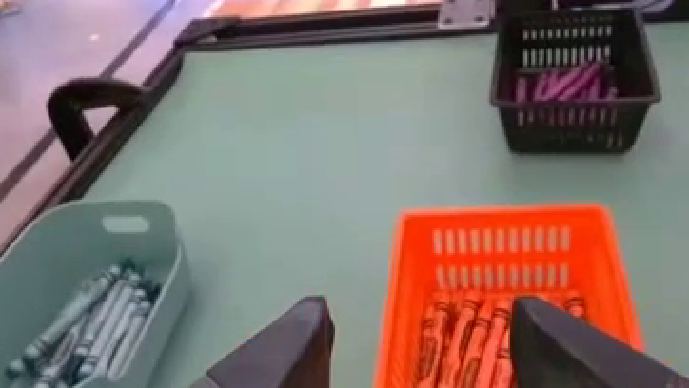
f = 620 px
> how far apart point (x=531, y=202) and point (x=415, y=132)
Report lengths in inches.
5.1 in
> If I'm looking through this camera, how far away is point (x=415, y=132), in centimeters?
51.8 cm
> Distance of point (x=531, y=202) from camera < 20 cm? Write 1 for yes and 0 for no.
0
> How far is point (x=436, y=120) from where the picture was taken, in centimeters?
52.8 cm
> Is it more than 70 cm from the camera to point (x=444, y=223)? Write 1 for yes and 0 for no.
0
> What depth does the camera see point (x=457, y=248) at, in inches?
13.9 in
